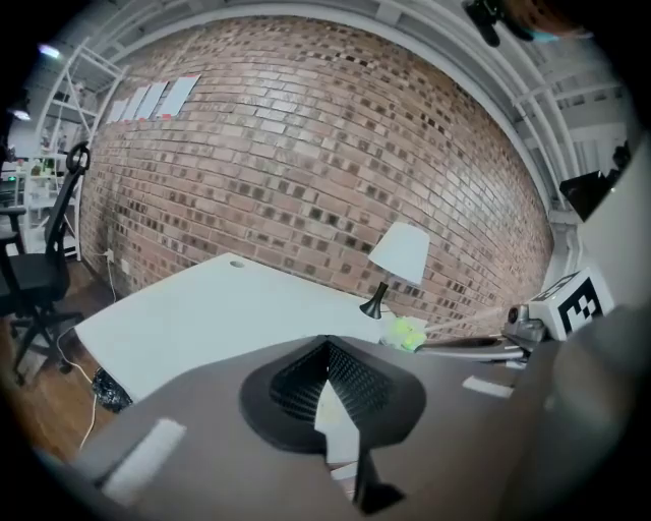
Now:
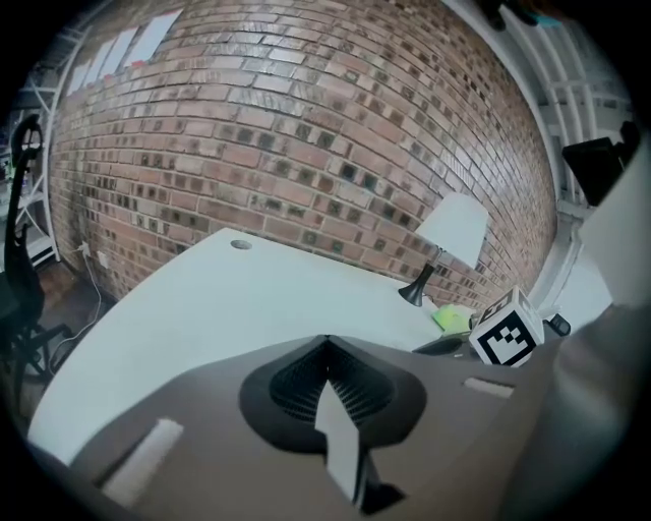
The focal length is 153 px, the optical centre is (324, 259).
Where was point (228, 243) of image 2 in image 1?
[228, 263]
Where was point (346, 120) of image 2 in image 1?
[313, 176]
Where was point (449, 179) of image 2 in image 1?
[406, 210]
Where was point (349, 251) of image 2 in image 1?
[320, 274]
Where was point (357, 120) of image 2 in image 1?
[322, 175]
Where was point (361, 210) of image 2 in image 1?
[328, 241]
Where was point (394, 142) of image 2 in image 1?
[351, 188]
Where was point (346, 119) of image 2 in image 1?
[313, 175]
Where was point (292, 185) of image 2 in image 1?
[276, 224]
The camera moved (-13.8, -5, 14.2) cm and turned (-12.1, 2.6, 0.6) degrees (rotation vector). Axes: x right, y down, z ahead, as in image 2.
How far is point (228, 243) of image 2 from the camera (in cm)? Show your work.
Same point in image 1: (228, 263)
Lens distortion: too large to triangulate
Depth by eye ≈ 35.9 cm
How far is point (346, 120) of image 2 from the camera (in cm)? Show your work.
Same point in image 1: (313, 176)
Lens distortion: too large to triangulate
Depth by eye ≈ 35.7 cm
